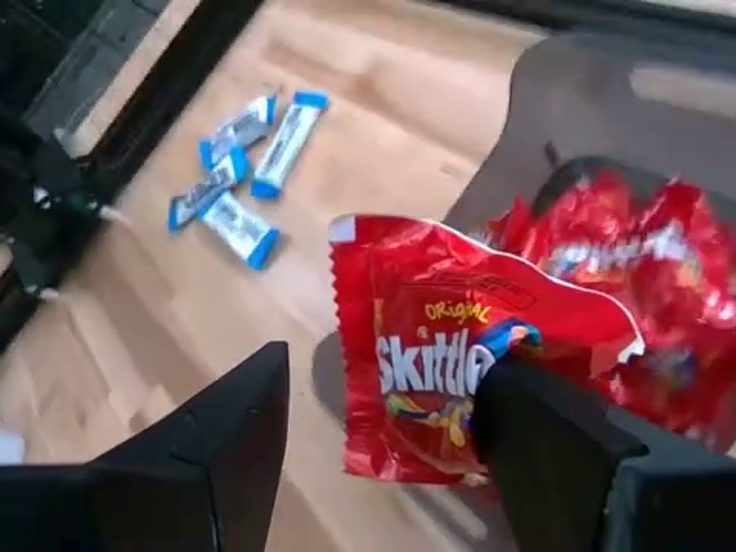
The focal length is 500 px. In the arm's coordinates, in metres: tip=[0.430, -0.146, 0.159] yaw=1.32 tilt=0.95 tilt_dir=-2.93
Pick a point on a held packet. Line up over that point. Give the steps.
Held packet: at (466, 361)
Where the gripper would land: (548, 446)
Error right in the image ≈ 0.016 m (measured parallel to the ground, though from here the point appears left of the landing spot)
Error up in the image ≈ -0.001 m
Image right, in the arm's axes = (cos(yaw), sin(yaw)) = (cos(1.32), sin(1.32)) = (0.248, 0.969)
Image up, in the arm's axes = (-sin(yaw), cos(yaw)) = (-0.969, 0.248)
Move = error right * image right + error up * image up = 0.016 * (0.248, 0.969) + (-0.001) * (-0.969, 0.248) = (0.005, 0.015) m
New position = tip + move = (0.430, -0.146) + (0.005, 0.015) = (0.435, -0.131) m
Distance to move = sqrt(0.005^2 + 0.015^2) = 0.016 m
Lined up to begin with (within 0.02 m)? 0.016 < 0.02, so yes
